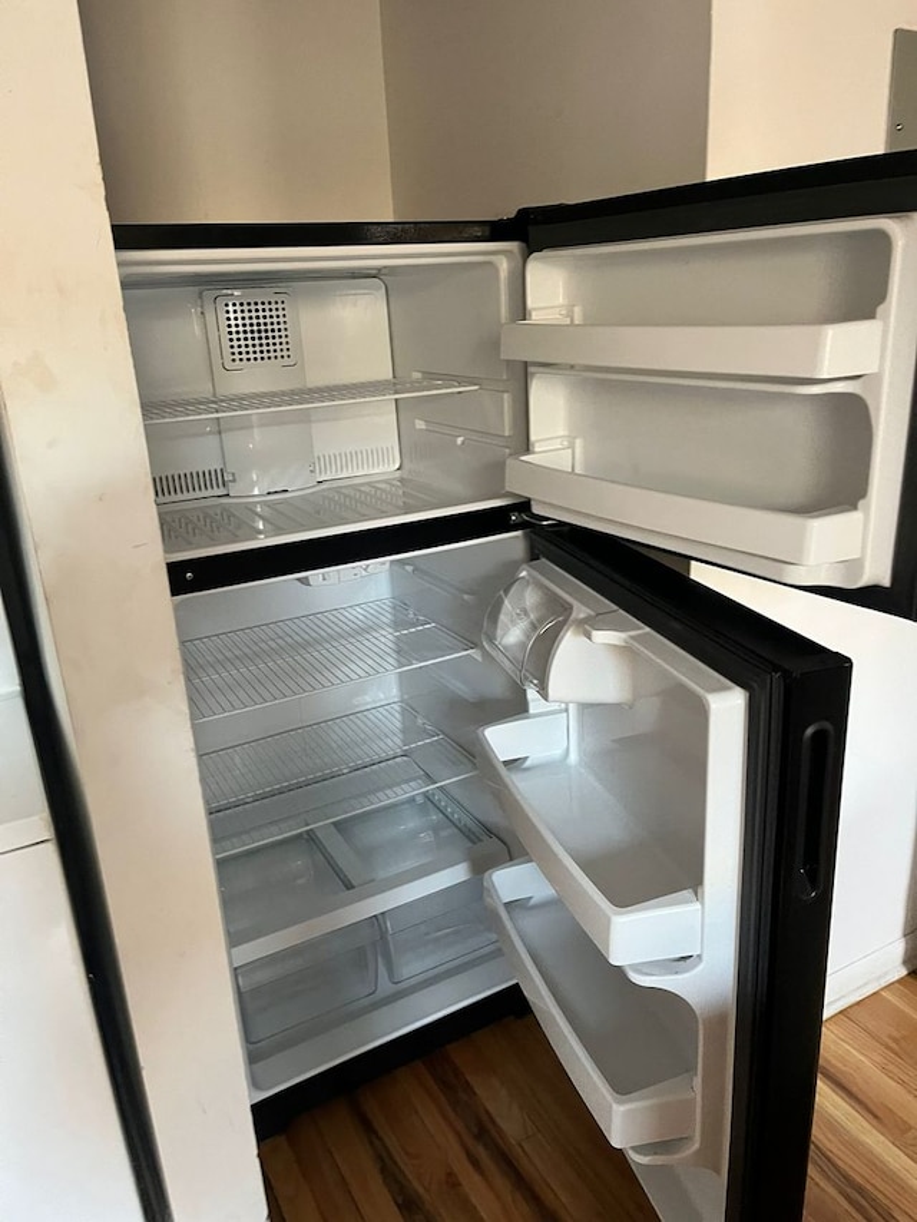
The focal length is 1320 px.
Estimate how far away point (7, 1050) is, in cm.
177.6
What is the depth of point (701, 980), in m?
1.74
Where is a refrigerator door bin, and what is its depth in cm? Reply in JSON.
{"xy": [702, 347], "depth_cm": 163.3}
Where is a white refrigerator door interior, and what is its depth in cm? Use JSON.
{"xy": [628, 876], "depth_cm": 191.7}
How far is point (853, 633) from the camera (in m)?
2.33
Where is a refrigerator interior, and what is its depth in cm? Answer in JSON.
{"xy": [353, 798], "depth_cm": 263.8}
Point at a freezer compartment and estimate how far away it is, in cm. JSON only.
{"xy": [321, 387], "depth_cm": 240.6}
